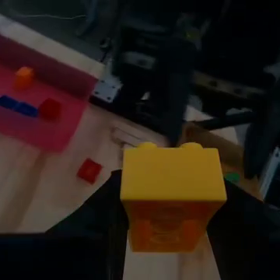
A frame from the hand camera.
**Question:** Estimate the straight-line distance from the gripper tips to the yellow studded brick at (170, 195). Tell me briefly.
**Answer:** 4cm in a straight line.

